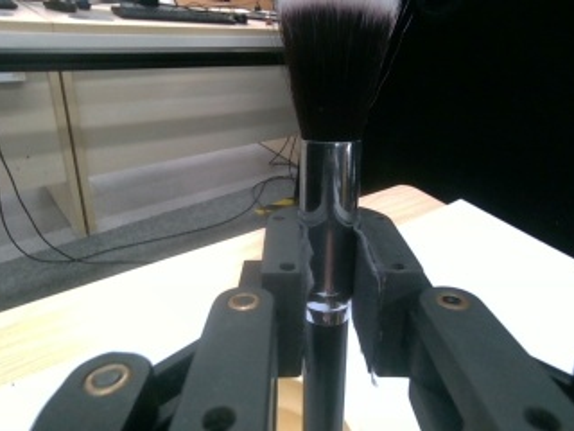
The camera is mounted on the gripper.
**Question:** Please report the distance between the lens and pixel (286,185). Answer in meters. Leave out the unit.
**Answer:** 2.080

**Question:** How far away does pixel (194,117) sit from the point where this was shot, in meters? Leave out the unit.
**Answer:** 1.523

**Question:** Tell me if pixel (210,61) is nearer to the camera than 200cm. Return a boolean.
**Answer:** true

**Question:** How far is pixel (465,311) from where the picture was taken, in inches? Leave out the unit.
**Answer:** 2.7

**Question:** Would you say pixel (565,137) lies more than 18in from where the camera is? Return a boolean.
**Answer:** true

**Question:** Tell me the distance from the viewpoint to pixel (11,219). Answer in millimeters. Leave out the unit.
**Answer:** 1297

